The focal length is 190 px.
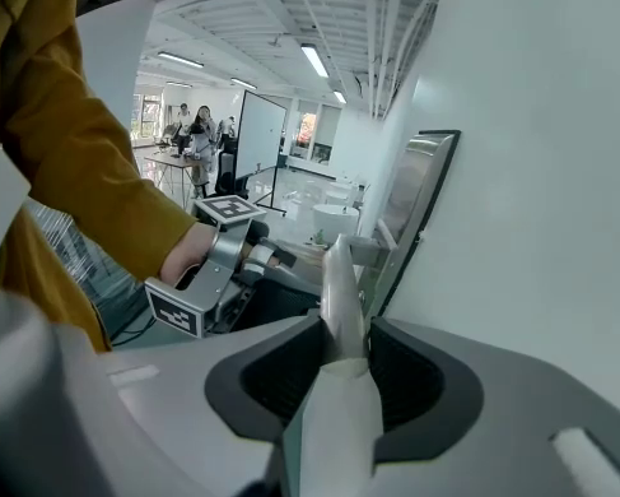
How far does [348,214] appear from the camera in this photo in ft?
8.686

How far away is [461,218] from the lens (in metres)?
0.090

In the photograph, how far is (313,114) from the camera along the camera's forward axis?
3.910 metres

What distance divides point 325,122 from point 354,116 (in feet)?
2.306

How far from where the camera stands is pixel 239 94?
442.3 centimetres

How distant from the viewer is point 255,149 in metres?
2.159

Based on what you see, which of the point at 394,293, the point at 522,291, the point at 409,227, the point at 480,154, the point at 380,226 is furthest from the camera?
the point at 380,226

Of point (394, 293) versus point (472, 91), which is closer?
point (472, 91)

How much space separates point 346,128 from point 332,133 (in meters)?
0.360

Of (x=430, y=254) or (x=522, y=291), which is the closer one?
(x=522, y=291)

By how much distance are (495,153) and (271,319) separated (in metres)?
0.241

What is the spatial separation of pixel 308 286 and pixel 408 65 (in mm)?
2616

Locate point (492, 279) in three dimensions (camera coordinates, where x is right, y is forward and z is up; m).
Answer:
(0.079, 0.062, -0.016)

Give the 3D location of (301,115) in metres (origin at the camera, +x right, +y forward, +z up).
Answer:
(-0.320, 4.012, 3.134)

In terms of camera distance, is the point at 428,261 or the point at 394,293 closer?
the point at 428,261

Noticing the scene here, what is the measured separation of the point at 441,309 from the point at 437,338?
0.106 ft

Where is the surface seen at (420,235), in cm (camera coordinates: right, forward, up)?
(8.9, 14.0, 1.0)

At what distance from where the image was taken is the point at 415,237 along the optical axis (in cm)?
14.6

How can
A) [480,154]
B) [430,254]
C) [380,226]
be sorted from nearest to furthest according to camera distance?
[480,154]
[430,254]
[380,226]

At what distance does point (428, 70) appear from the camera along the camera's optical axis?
0.451ft

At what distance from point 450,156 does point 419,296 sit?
0.354 ft

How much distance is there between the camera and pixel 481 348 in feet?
0.183

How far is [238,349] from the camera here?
7.5 centimetres
